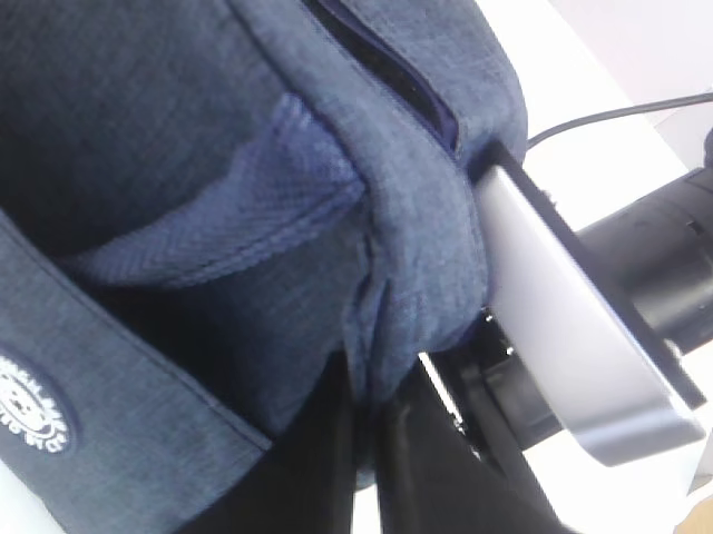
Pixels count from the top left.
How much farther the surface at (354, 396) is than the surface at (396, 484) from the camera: 22 millimetres.
